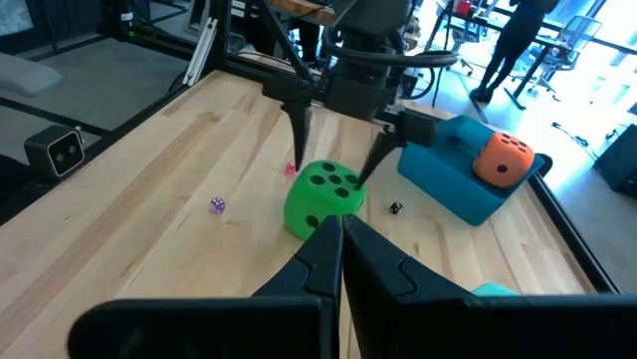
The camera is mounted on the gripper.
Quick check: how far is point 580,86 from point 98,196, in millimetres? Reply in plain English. The vector from point 580,86 to point 98,196 has a length of 5244 millimetres.
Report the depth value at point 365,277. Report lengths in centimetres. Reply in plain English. Relative to the camera, point 365,277 sits at a depth of 7.7 centimetres.
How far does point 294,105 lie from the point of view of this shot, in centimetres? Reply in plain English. The range from the camera to point 294,105 is 34.4 centimetres.
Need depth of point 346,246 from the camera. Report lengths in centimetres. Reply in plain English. From where the picture was taken, point 346,246 is about 9.0 centimetres away.
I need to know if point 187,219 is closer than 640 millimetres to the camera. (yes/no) yes
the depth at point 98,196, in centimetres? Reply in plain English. Seen from the camera, point 98,196 lies at a depth of 37.4 centimetres.
